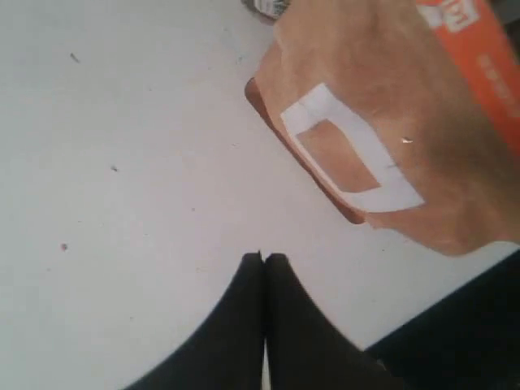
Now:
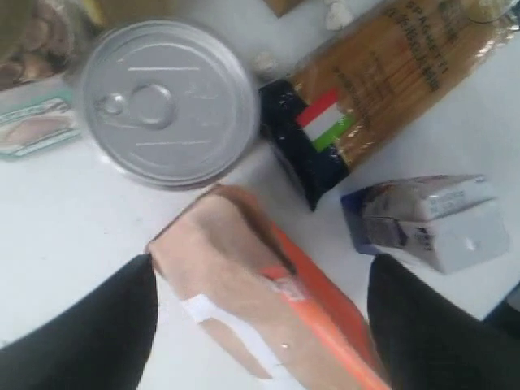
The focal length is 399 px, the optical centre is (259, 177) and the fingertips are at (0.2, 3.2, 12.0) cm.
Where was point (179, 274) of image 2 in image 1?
[300, 60]
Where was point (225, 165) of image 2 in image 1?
out of view
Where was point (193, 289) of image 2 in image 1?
[311, 79]
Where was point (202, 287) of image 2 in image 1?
[324, 72]
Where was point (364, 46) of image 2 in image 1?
out of view
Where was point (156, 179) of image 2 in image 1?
out of view
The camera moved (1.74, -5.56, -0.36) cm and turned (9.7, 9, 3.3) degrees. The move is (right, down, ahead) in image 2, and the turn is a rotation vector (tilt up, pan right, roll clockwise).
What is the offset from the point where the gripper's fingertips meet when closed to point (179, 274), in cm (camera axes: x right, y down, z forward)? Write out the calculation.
In image 1: (300, 60)
Lens distortion: small
With the camera's turn undone = (300, 60) rotated by (-9.7, -9, -3.3) degrees = (232, 131)
Disparity in y = 131 - 274 = -143 px
Pixels from centre = 131 - 177 = -46 px
Depth = (focal length * move down - pixels from centre * move ahead) / disparity = (399 * (-5.56) - (-46) * (-0.36)) / (-143) = (-2218.44 - 16.56) / (-143) = -2235 / (-143) = 15.6 cm
Right of the camera = (x - centre x) * depth / focal length = (179 - 259) * 15.6 / 399 = -3.1 cm
Down from the camera = (y - centre y) * depth / focal length = (274 - 177) * 15.6 / 399 = 3.8 cm
From the fingertips = (right, down, depth) - fingertips = (-3.1, 3.8, 15.6) - (0.2, 3.2, 12.0) = (-3.3, 0.6, 3.6) cm
Would closing now pinch that exact spot? no
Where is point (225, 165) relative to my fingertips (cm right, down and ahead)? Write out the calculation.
In image 1: out of view, so can't triangulate
Depth ≈ 17.4 cm
Right of the camera = (x - centre x) * depth / focal length = (225 - 259) * 17.4 / 399 = -1.5 cm
Down from the camera = (y - centre y) * depth / focal length = (165 - 177) * 17.4 / 399 = -0.5 cm
From the fingertips = (right, down, depth) - fingertips = (-1.5, -0.5, 17.4) - (0.2, 3.2, 12.0) = (-1.7, -3.7, 5.4) cm
Would closing now pinch that exact spot? no
